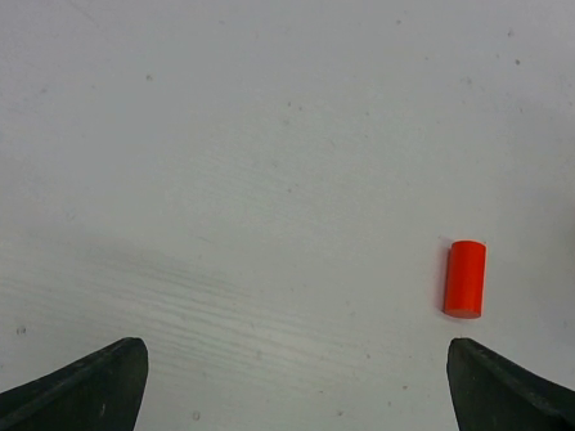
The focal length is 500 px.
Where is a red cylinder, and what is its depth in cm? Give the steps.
Location: (467, 255)
Edges: (462, 318), (468, 241)
Size in pixels = sqrt((468 - 462)**2 + (318 - 241)**2) = 77 px
Physical size ~ 5.3 cm
Distance = focal length * physical size / size in pixels = 500 * 5.3 / 77 = 34.4 cm
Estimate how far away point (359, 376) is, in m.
0.307
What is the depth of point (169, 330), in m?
0.259
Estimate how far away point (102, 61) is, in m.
0.268
